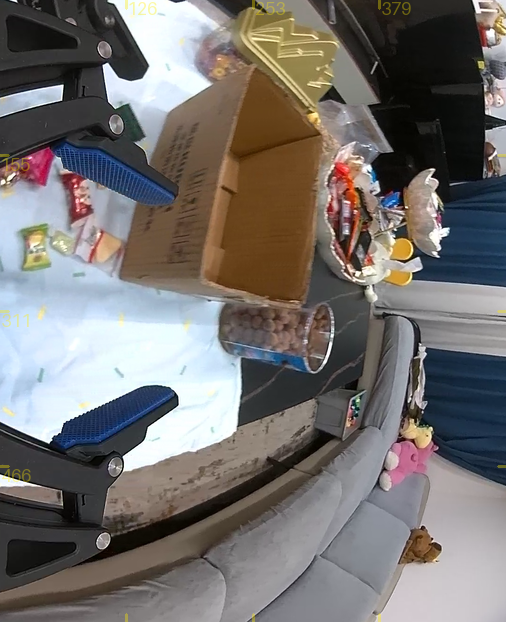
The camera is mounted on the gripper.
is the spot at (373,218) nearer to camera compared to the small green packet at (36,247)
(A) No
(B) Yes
A
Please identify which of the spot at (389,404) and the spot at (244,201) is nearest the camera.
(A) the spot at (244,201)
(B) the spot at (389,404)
A
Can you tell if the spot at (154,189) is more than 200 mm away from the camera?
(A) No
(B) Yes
A
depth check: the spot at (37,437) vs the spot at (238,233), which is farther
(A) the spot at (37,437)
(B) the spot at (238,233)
B
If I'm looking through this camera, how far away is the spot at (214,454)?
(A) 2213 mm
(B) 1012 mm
B
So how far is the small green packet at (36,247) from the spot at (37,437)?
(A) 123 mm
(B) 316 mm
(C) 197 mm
C
